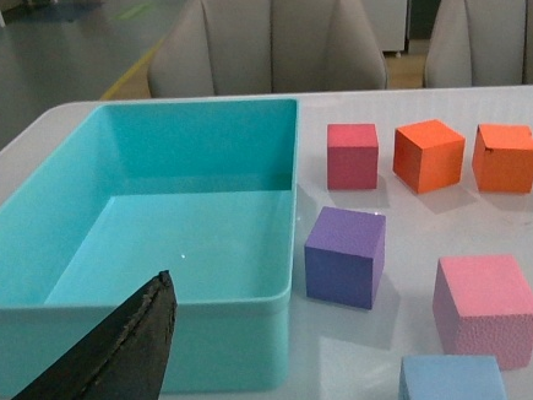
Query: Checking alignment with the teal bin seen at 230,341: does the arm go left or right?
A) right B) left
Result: B
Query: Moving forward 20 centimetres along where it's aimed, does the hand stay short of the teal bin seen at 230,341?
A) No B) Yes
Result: A
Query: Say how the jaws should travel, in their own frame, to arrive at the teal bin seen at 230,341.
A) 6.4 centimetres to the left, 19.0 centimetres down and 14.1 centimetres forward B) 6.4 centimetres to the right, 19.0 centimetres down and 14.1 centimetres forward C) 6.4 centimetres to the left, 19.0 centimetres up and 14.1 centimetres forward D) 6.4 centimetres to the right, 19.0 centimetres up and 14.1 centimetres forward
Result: A
